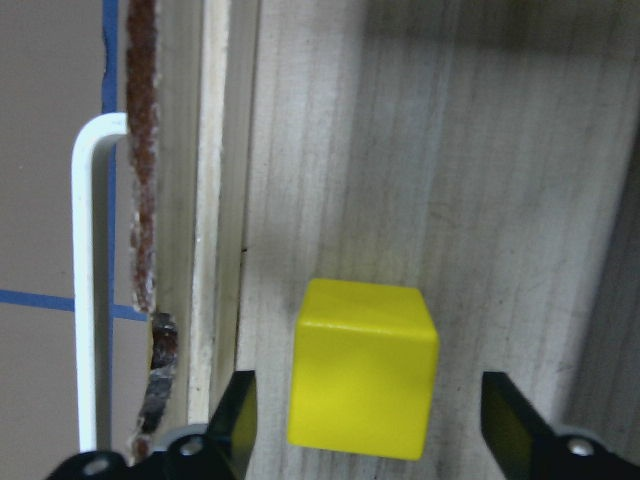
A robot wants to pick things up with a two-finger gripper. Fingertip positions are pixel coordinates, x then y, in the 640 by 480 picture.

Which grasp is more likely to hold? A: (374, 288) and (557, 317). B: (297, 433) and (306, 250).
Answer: B

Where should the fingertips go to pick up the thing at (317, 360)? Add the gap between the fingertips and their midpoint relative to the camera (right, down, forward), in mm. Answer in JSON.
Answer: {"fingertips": [[272, 341], [449, 364]], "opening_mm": 71, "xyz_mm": [13, 46, 187]}

